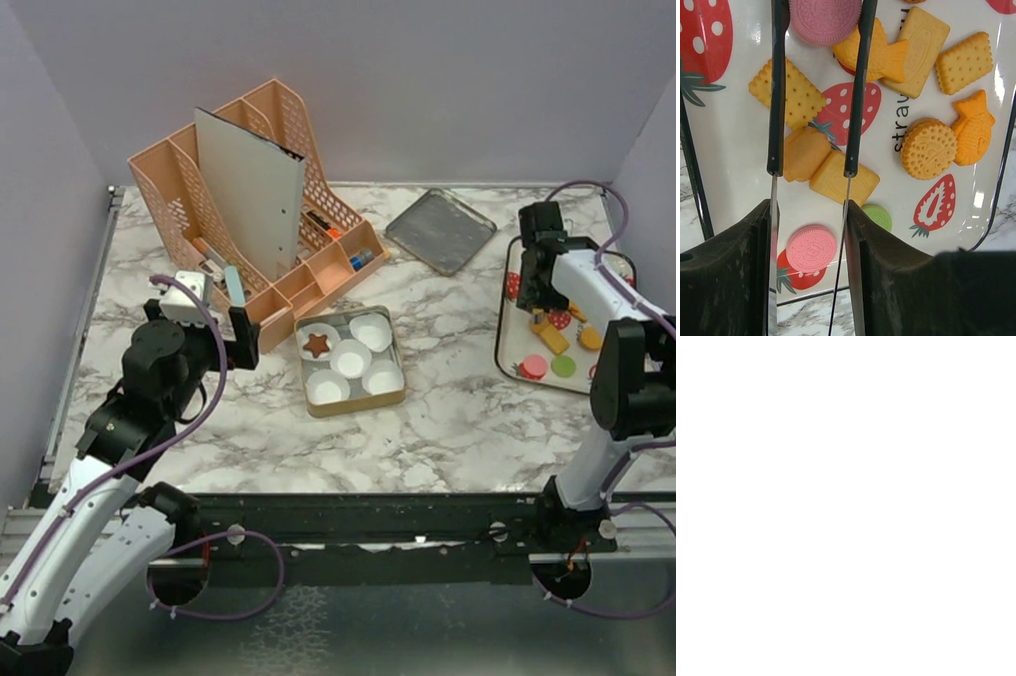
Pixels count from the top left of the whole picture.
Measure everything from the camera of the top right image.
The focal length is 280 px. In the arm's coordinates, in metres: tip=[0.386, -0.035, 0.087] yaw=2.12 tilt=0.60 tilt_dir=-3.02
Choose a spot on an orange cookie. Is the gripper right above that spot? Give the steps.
Orange cookie: at (807, 154)
Where the gripper would land: (794, 174)
Gap right in the picture: about 0.010 m
Gap up in the picture: about 0.014 m
Picture right, in the arm's axes = (cos(yaw), sin(yaw)) = (cos(2.12), sin(2.12)) = (-0.522, 0.853)
Picture up, in the arm's axes = (-sin(yaw), cos(yaw)) = (-0.853, -0.522)
Move = gap right * picture right + gap up * picture up = 0.010 * (-0.522, 0.853) + 0.014 * (-0.853, -0.522) = (-0.017, 0.001) m
Target = tip + move = (0.386, -0.035) + (-0.017, 0.001) = (0.369, -0.034) m
Length of the move = sqrt((-0.017)^2 + 0.001^2) = 0.017 m
Lined up (within 0.02 m)? 0.017 < 0.02, so yes
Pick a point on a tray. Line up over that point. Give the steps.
Tray: at (683, 134)
Where the gripper would land: (794, 174)
Gap right in the picture: about -0.068 m
Gap up in the picture: about 0.035 m
Picture right, in the arm's axes = (cos(yaw), sin(yaw)) = (cos(2.12), sin(2.12)) = (-0.522, 0.853)
Picture up, in the arm's axes = (-sin(yaw), cos(yaw)) = (-0.853, -0.522)
Move = gap right * picture right + gap up * picture up = -0.068 * (-0.522, 0.853) + 0.035 * (-0.853, -0.522) = (0.006, -0.076) m
Target = tip + move = (0.386, -0.035) + (0.006, -0.076) = (0.392, -0.111) m
Length of the move = sqrt(0.006^2 + (-0.076)^2) = 0.076 m
Lined up already (within 0.02 m)? 0.076 >= 0.02, so no
